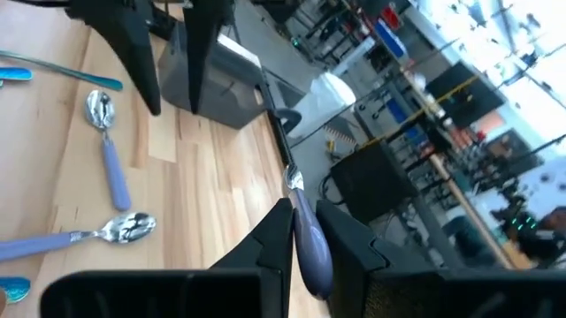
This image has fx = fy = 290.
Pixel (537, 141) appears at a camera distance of 322.0 centimetres.
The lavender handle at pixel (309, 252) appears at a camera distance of 7.8 centimetres.
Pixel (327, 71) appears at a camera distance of 493.4 centimetres.
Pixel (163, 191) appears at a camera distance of 37.7 centimetres.
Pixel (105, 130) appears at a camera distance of 36.4 centimetres.
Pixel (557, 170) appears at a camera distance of 308.8 centimetres.
